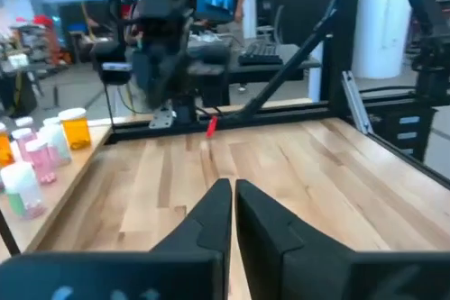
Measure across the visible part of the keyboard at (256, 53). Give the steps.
True size ≈ 13.7 cm
Edges: (240, 54), (277, 52)
Size in the image = √((277 − 240)² + (54 − 52)²) = 37 px
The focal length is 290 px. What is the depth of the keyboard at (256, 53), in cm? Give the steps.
Depth = focal length × true size ÷ size in the image = 290 × 13.7 ÷ 37 = 107.4 cm
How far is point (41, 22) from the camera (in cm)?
378.7
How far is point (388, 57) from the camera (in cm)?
358.5
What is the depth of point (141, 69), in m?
0.387
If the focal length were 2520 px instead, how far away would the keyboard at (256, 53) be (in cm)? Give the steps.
Depth = focal length × true size ÷ size in the image = 2520 × 13.7 ÷ 37 = 933.1 cm
